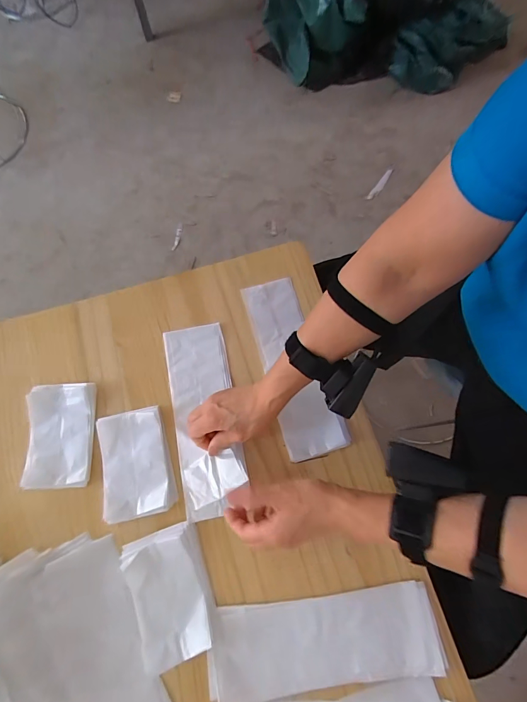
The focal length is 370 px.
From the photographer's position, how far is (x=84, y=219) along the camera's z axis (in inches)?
42.30

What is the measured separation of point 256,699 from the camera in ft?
1.39

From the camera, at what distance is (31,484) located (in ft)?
1.51

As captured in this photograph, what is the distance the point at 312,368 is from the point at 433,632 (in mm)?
331

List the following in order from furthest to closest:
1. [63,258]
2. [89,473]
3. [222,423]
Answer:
[63,258]
[89,473]
[222,423]

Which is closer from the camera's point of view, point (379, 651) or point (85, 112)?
point (379, 651)

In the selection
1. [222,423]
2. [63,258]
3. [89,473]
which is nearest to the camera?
[222,423]

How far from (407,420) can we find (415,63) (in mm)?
1066

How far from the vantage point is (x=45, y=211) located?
1080 mm

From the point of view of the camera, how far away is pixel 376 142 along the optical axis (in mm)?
1164

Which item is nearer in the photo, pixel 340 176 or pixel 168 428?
pixel 168 428

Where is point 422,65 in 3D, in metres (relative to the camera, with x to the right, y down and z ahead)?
(0.481, -0.867, 1.097)

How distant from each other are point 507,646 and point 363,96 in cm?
140.8

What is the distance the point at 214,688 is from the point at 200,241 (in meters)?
0.95

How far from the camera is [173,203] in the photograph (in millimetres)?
1080

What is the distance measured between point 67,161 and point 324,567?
1.29 metres

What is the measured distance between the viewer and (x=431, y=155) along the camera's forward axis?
1.13m

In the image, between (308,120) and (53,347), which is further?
(308,120)

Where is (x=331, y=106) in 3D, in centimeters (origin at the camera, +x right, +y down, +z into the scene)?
(21.9, -79.3, 116.8)

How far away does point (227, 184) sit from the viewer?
43.29 inches

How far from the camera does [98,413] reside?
502 millimetres

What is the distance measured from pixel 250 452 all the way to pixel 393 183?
96.7cm

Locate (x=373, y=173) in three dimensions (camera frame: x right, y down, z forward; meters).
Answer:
(0.340, -0.554, 1.137)
